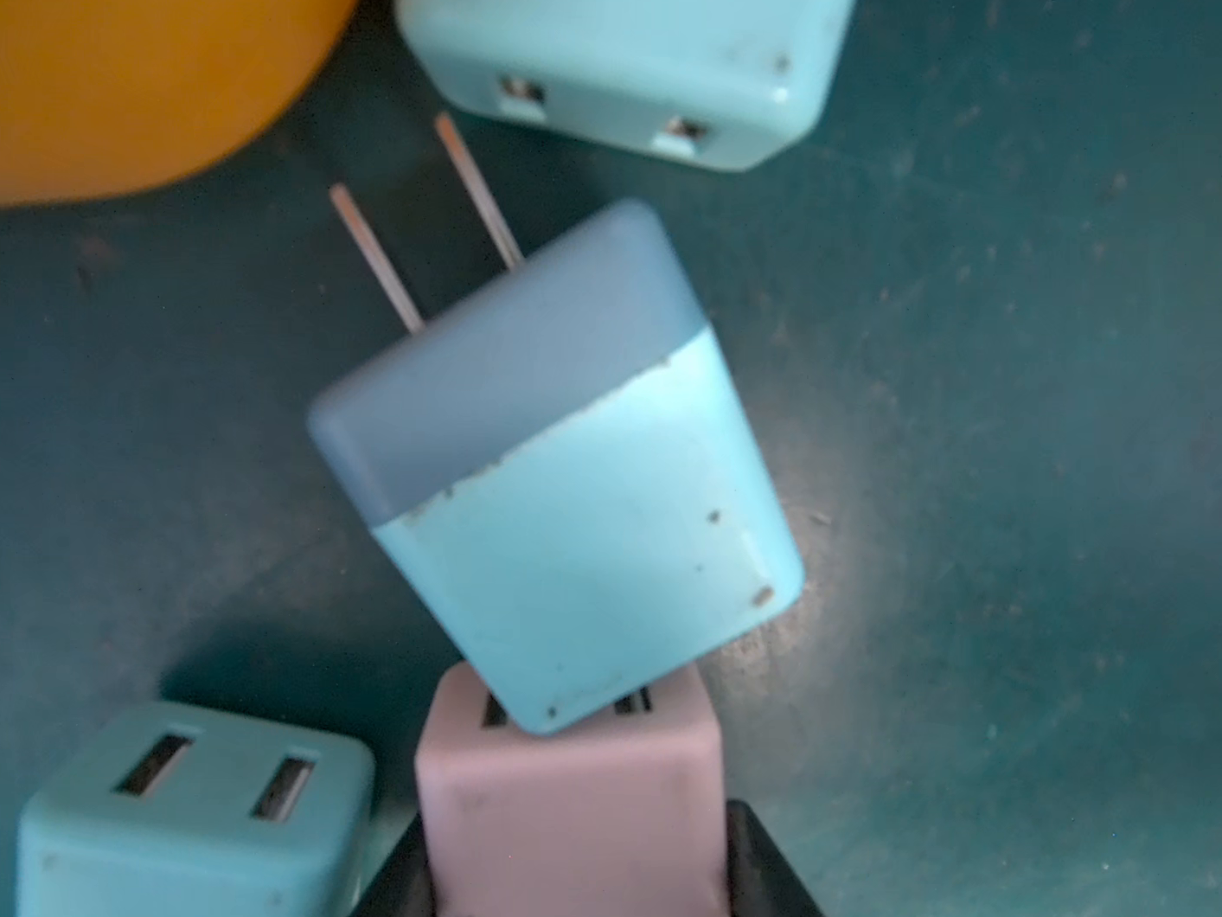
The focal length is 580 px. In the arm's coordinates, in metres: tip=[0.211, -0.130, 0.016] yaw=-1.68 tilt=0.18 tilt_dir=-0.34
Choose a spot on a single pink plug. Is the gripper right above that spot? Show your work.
Single pink plug: pixel (565, 816)
Where the gripper would land: (586, 802)
Offset right in the image ≈ -0.004 m
Offset up in the image ≈ 0.019 m, ignoring height (the point only appears below the landing spot because of the viewpoint)
Image right, in the arm's axes = (cos(yaw), sin(yaw)) = (cos(-1.68), sin(-1.68)) = (-0.109, -0.994)
Image up, in the arm's axes = (-sin(yaw), cos(yaw)) = (0.994, -0.109)
Move = offset right × image right + offset up × image up = -0.004 × (-0.109, -0.994) + 0.019 × (0.994, -0.109) = (0.019, 0.002) m
Target = tip + move = (0.211, -0.130) + (0.019, 0.002) = (0.230, -0.128) m
Distance to move = √(0.019² + 0.002²) = 0.019 m
Lined up (within 0.02 m)? 0.019 < 0.02, so yes
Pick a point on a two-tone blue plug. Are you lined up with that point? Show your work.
Two-tone blue plug: pixel (573, 503)
Where the gripper would land: (586, 802)
Offset right in the image ≈ -0.002 m
Offset up in the image ≈ 0.055 m
Image right, in the arm's axes = (cos(yaw), sin(yaw)) = (cos(-1.68), sin(-1.68)) = (-0.109, -0.994)
Image up, in the arm's axes = (-sin(yaw), cos(yaw)) = (0.994, -0.109)
Move = offset right × image right + offset up × image up = -0.002 × (-0.109, -0.994) + 0.055 × (0.994, -0.109) = (0.055, -0.004) m
Target = tip + move = (0.211, -0.130) + (0.055, -0.004) = (0.266, -0.134) m
Distance to move = √(0.055² + (-0.004)²) = 0.055 m
Lined up (within 0.02 m)? 0.055 ≥ 0.02, so no
